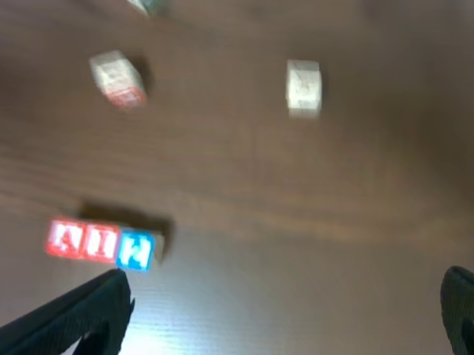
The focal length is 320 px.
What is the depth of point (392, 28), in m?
0.361
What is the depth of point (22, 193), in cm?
31.3
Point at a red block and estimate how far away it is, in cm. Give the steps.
Pixel: (102, 235)
Edges: (99, 262), (103, 224)
Span in the image = √((103 - 99)² + (262 - 224)²) = 38 px
Real span ≈ 3.2 cm
Depth = focal length × real span / span in the image = 320 × 3.2 / 38 = 26.9 cm
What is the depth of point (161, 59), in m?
0.341
